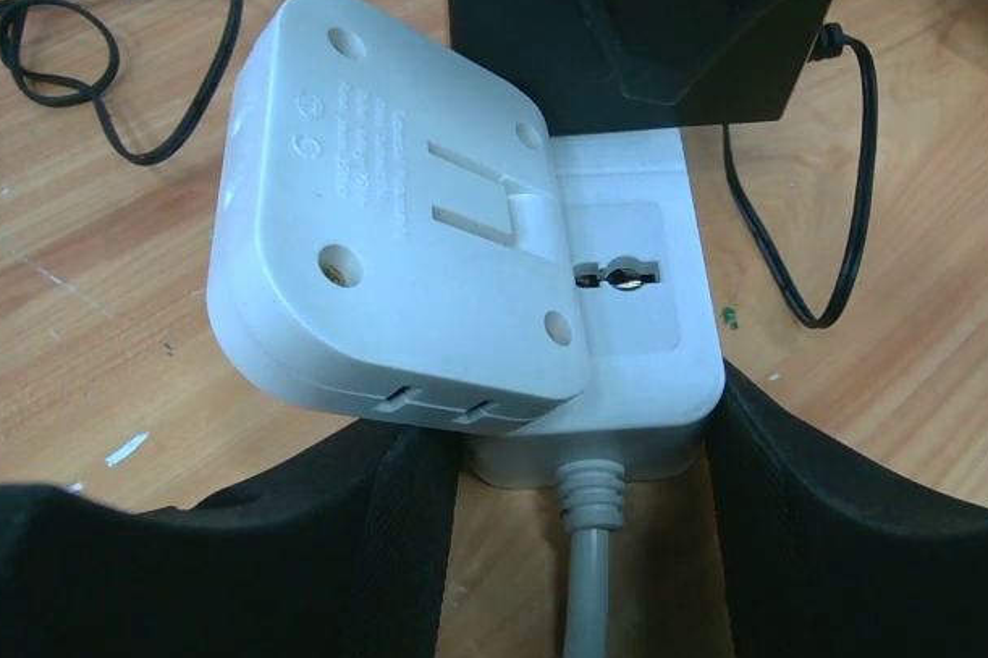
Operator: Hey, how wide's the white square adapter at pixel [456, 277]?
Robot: 0.084 m
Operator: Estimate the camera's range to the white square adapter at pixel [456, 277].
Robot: 0.099 m
